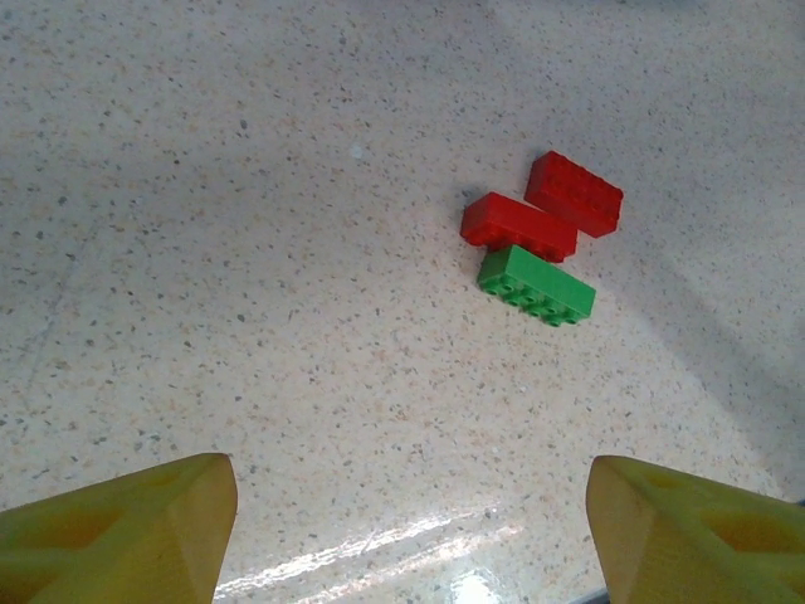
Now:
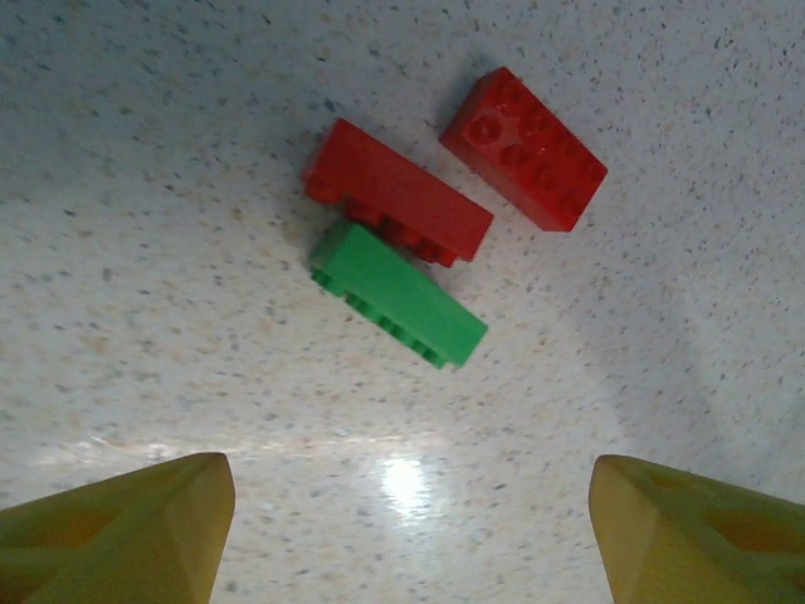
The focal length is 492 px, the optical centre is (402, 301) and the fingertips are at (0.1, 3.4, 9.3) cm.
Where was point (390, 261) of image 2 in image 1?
[536, 261]
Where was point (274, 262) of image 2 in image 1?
[459, 287]
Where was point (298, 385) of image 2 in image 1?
[491, 362]
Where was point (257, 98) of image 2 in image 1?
[429, 198]
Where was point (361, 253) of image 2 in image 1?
[521, 258]
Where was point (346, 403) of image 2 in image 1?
[521, 369]
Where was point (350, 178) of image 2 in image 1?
[502, 220]
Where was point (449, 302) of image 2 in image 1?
[573, 280]
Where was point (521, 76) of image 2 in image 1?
[559, 152]
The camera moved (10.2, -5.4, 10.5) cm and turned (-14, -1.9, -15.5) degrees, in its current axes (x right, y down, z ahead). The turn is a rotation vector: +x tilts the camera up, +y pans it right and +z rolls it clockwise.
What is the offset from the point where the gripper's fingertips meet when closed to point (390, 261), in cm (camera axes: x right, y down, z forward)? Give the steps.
In image 1: (536, 261)
Lens distortion: small
Without the rotation = (536, 261) rotated by (14, 1.9, 15.5) degrees = (583, 178)
Parallax in x = 583 - 390 = 193 px
Pixels from centre = 583 - 402 = 181 px
Depth = (focal length · move right - pixels from centre · move ahead) / parallax = (492 · 10.2 - 181 · 10.5) / 193 = (5018.4 - 1900.5) / 193 = 3117.9 / 193 = 16.2 cm
Right of the camera = (x - centre x) · depth / focal length = (390 - 402) · 16.2 / 492 = -0.4 cm
Down from the camera = (y - centre y) · depth / focal length = (261 - 301) · 16.2 / 492 = -1.3 cm
From the fingertips = (right, down, depth) - fingertips = (-0.4, -1.3, 16.2) - (0.1, 3.4, 9.3) = (-0.5, -4.7, 6.9) cm
Between the fingers? no
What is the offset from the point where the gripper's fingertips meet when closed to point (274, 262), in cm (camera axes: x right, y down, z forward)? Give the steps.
In image 1: (459, 287)
Lens distortion: small
Without the rotation = (459, 287) rotated by (14, 1.9, 15.5) degrees = (496, 184)
Parallax in x = 496 - 274 = 222 px
Pixels from centre = 496 - 402 = 94 px
Depth = (focal length · move right - pixels from centre · move ahead) / parallax = (492 · 10.2 - 94 · 10.5) / 222 = (5018.4 - 987) / 222 = 4031.4 / 222 = 18.2 cm
Right of the camera = (x - centre x) · depth / focal length = (274 - 402) · 18.2 / 492 = -4.7 cm
Down from the camera = (y - centre y) · depth / focal length = (262 - 301) · 18.2 / 492 = -1.4 cm
From the fingertips = (right, down, depth) - fingertips = (-4.7, -1.4, 18.2) - (0.1, 3.4, 9.3) = (-4.8, -4.8, 8.9) cm
Between the fingers? no
